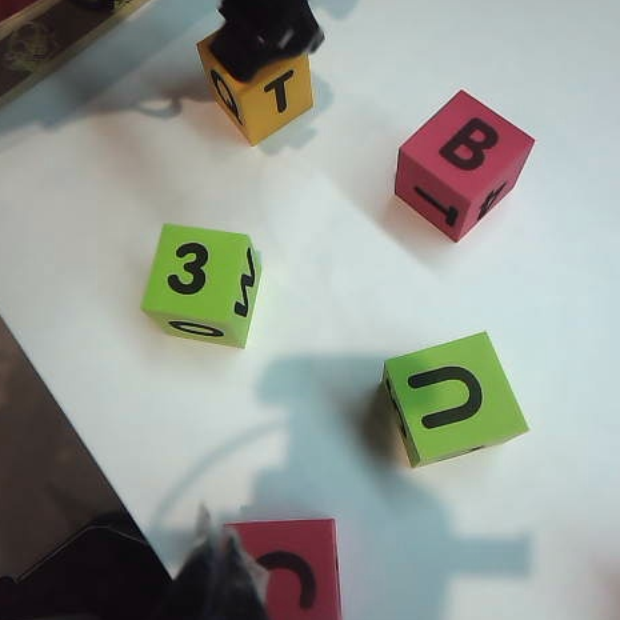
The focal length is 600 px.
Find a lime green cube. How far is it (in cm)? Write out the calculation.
Position in the image: (207, 271)
Edges: (191, 337), (213, 230)
Span in pixels = sqrt((213 - 191)**2 + (337 - 230)**2) = 109 px
Physical span ~ 6.4 cm
Distance = focal length * physical span / span in pixels = 600 * 6.4 / 109 = 35.2 cm
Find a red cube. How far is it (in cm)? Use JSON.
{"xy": [296, 550], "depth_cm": 27.6}
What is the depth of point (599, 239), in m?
0.355
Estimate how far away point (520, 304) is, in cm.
34.8
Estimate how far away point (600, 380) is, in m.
0.330
